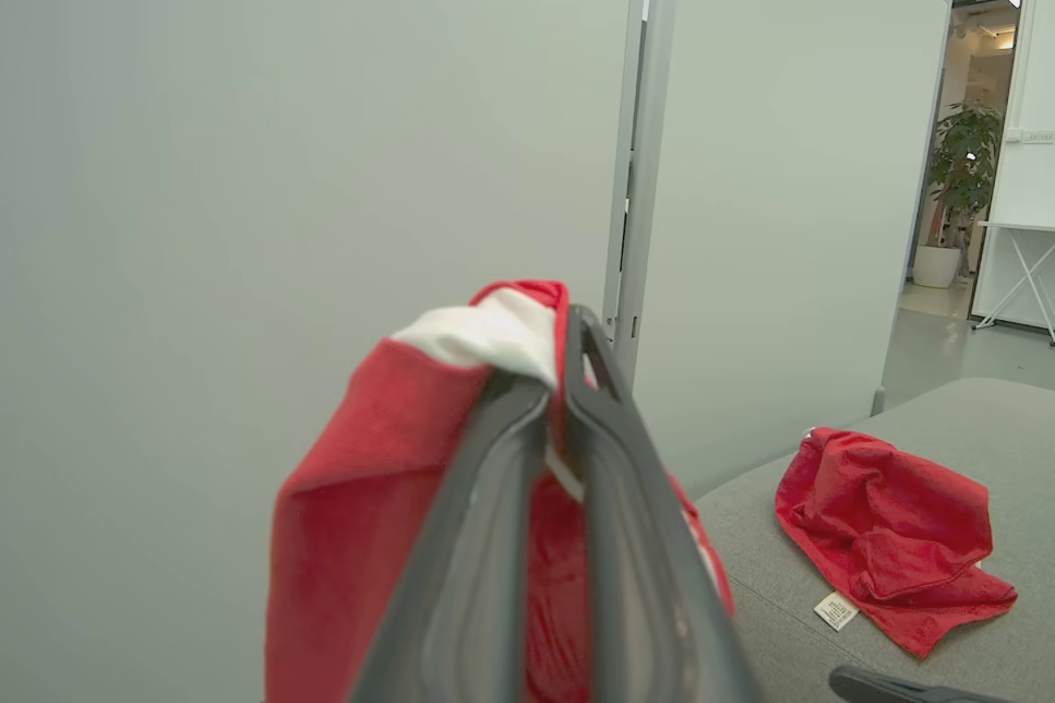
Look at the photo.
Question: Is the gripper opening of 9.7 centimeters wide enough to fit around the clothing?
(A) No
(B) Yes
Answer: (A)

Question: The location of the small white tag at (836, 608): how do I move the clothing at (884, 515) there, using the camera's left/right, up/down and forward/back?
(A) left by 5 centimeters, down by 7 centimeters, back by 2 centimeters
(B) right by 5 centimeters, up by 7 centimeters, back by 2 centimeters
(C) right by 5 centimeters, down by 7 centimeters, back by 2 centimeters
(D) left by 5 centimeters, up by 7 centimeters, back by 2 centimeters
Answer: (A)

